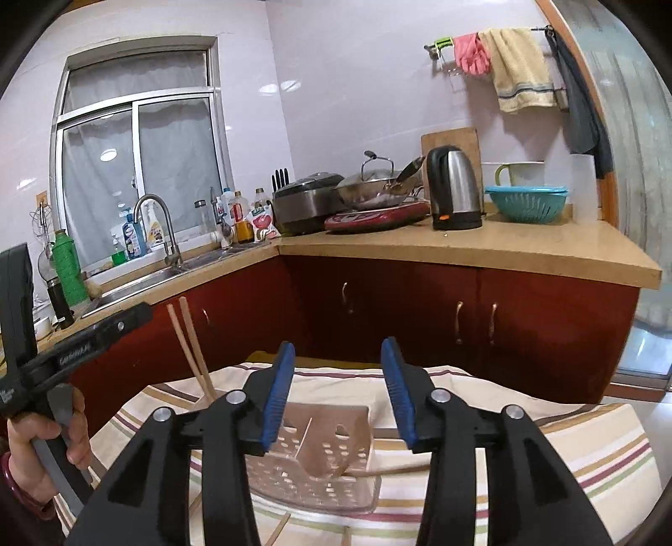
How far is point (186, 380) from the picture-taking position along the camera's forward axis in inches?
21.03

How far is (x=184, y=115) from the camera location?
1200mm

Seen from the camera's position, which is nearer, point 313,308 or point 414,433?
point 414,433

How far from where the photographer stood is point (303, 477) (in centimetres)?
17.9

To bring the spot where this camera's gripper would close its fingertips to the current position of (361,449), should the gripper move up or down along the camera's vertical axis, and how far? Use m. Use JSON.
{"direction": "down", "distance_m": 0.119}

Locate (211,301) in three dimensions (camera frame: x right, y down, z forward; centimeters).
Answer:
(-42.2, 6.1, 79.7)

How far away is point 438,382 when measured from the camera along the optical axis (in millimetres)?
408

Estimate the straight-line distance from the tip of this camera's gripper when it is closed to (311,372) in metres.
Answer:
0.422

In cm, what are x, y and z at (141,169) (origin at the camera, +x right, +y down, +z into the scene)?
(-110.4, -64.3, 103.8)

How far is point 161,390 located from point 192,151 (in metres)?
1.454

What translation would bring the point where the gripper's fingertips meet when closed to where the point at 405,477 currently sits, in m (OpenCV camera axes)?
(0.084, 0.202, 0.114)

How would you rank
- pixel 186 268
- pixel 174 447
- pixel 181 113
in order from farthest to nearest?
1. pixel 181 113
2. pixel 186 268
3. pixel 174 447

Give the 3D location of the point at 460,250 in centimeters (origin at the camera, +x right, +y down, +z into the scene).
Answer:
(24.7, -6.5, 47.0)

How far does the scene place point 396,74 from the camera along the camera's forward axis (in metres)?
0.882

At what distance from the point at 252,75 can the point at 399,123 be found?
1146 mm

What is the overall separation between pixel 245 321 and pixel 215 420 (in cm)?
88.6

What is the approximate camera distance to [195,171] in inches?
52.28

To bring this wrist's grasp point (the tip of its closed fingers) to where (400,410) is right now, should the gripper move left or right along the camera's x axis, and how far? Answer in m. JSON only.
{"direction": "right", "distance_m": 0.021}

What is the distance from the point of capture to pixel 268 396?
3.21 inches

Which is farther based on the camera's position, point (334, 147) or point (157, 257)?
point (334, 147)

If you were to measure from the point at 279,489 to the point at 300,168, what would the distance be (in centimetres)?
168.7

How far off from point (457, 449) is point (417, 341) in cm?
62.3

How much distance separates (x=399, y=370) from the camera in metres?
0.095

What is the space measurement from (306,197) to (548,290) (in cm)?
89.3

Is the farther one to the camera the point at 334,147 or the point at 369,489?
the point at 334,147

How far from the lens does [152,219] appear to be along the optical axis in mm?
1081

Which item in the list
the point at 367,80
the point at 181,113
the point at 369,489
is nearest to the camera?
the point at 369,489
